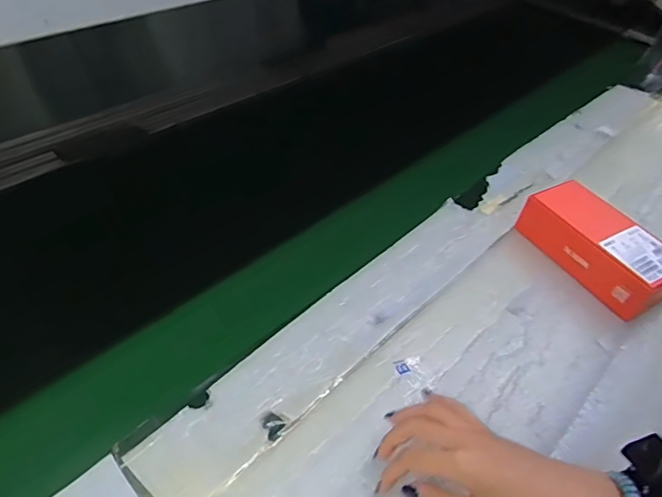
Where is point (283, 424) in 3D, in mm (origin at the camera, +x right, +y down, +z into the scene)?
(-44, 161, 465)

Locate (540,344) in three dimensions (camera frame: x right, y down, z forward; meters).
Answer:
(0.237, 0.108, 0.580)

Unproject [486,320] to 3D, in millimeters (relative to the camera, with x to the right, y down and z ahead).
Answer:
(180, 83, 594)

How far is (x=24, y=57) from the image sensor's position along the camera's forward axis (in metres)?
1.203

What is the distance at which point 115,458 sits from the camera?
42.3 cm

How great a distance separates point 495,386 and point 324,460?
202mm

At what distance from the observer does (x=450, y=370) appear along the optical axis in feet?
1.769

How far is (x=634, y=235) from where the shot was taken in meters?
0.660

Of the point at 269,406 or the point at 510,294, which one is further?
the point at 510,294

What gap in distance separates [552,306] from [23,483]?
57.8 centimetres

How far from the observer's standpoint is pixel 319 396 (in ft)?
1.608

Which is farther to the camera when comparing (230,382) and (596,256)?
(596,256)

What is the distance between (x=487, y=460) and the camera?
14.70 inches

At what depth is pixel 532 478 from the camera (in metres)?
0.374

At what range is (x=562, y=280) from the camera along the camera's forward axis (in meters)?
0.671

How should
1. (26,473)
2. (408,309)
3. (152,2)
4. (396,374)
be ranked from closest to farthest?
(152,2) → (26,473) → (396,374) → (408,309)

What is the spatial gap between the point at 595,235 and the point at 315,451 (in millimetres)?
499

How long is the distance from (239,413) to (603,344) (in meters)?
0.424

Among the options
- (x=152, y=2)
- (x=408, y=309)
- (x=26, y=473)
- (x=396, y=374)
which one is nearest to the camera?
(x=152, y=2)

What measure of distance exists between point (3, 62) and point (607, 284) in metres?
1.319

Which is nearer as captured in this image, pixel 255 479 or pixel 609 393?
pixel 255 479

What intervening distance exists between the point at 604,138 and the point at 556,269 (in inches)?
17.90

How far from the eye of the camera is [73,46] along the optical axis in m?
1.252
